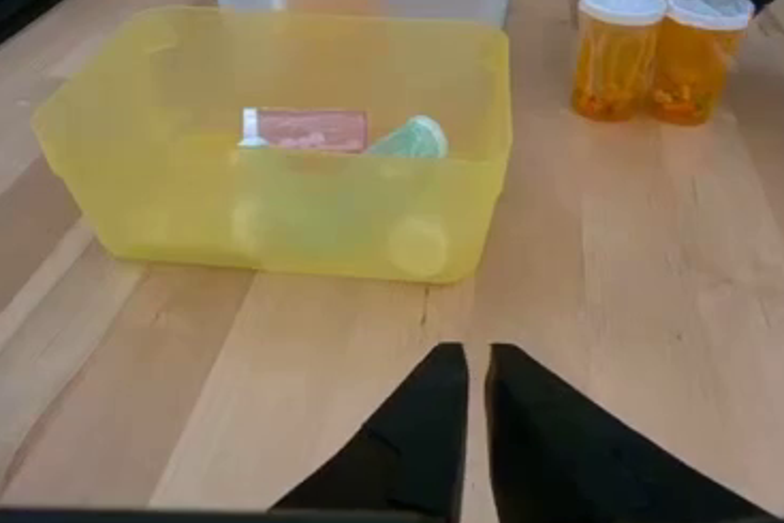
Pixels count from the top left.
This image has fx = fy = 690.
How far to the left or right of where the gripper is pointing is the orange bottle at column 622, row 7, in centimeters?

right 10.3 centimeters

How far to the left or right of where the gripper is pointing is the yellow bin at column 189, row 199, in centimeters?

left 10.1 centimeters

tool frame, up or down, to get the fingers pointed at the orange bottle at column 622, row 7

up

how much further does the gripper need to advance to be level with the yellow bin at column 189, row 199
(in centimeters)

17.3 centimeters

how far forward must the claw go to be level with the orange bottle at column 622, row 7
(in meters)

0.303 meters

